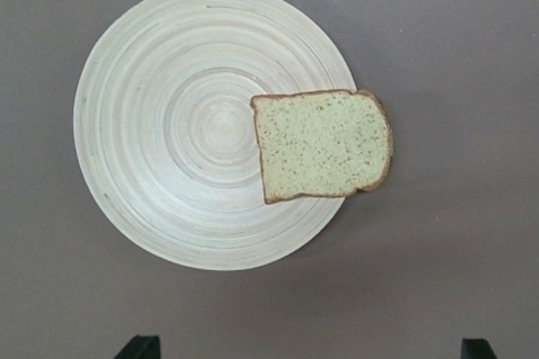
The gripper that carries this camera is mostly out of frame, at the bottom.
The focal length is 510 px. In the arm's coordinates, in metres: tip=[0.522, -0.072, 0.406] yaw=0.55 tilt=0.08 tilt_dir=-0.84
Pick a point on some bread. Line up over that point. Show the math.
Bread: at (321, 143)
Where the gripper would land: (329, 158)
Gap right in the picture ≈ -0.007 m
Gap up in the picture ≈ 0.015 m
Picture right, in the arm's axes = (cos(yaw), sin(yaw)) = (cos(0.55), sin(0.55)) = (0.853, 0.523)
Picture up, in the arm's axes = (-sin(yaw), cos(yaw)) = (-0.523, 0.853)
Move = gap right · picture right + gap up · picture up = -0.007 · (0.853, 0.523) + 0.015 · (-0.523, 0.853) = (-0.014, 0.009) m
Goal = tip + move = (0.522, -0.072) + (-0.014, 0.009) = (0.508, -0.063) m
Distance to move = √((-0.014)² + 0.009²) = 0.017 m
Already lined up (within 0.02 m)? 0.017 < 0.02, so yes
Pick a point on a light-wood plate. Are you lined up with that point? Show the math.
Light-wood plate: at (171, 138)
Where the gripper would land: (329, 158)
Gap right in the picture ≈ -0.174 m
Gap up in the picture ≈ 0.019 m
Picture right, in the arm's axes = (cos(yaw), sin(yaw)) = (cos(0.55), sin(0.55)) = (0.853, 0.523)
Picture up, in the arm's axes = (-sin(yaw), cos(yaw)) = (-0.523, 0.853)
Move = gap right · picture right + gap up · picture up = -0.174 · (0.853, 0.523) + 0.019 · (-0.523, 0.853) = (-0.158, -0.075) m
Goal = tip + move = (0.522, -0.072) + (-0.158, -0.075) = (0.364, -0.147) m
Distance to move = √((-0.158)² + (-0.075)²) = 0.175 m
Lined up (within 0.02 m)? 0.175 ≥ 0.02, so no
